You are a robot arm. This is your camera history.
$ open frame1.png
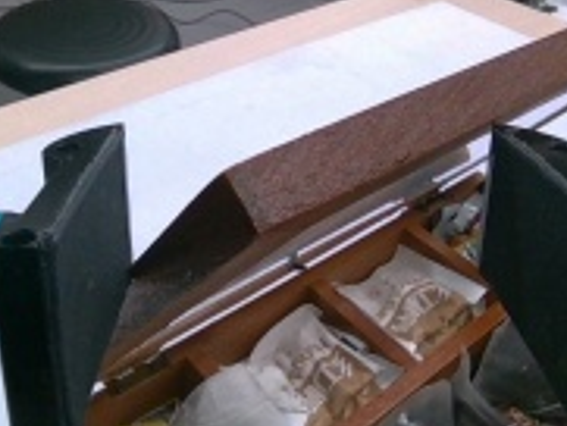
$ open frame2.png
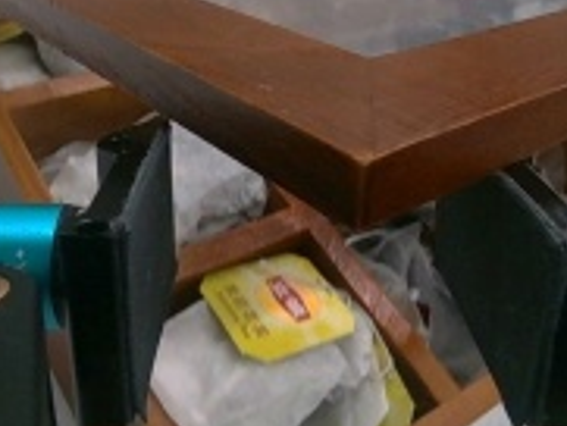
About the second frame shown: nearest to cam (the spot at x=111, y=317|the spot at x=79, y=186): The spot at x=111, y=317.
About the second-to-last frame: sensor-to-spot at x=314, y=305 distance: 29 cm.
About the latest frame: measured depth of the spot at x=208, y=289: 16 cm.
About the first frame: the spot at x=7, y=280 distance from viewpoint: 8 cm.
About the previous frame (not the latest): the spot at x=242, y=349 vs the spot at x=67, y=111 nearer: The spot at x=242, y=349.
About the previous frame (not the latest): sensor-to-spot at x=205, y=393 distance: 25 cm.
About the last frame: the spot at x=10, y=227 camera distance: 8 cm.
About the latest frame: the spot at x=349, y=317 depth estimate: 17 cm.
